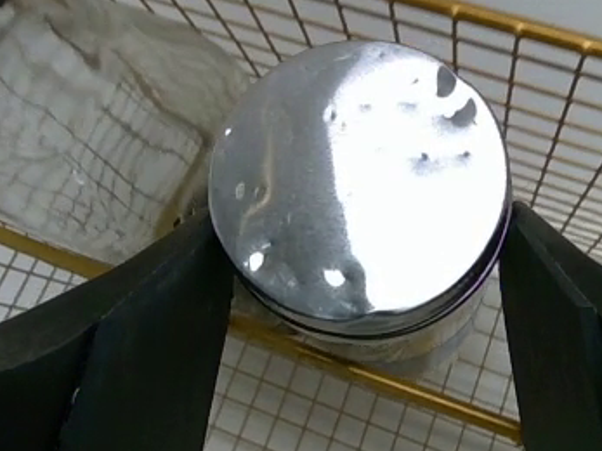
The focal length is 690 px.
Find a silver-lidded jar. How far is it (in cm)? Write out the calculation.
Position in the image: (358, 183)
Endpoints: (215, 143), (499, 250)
Size in the image = sqrt((499 - 215)**2 + (250 - 143)**2) = 303 px
Physical size ~ 5.5 cm
Depth = focal length * physical size / size in the image = 690 * 5.5 / 303 = 12.5 cm
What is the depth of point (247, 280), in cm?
10.1
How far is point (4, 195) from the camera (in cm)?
14.3
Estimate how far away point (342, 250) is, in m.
0.12
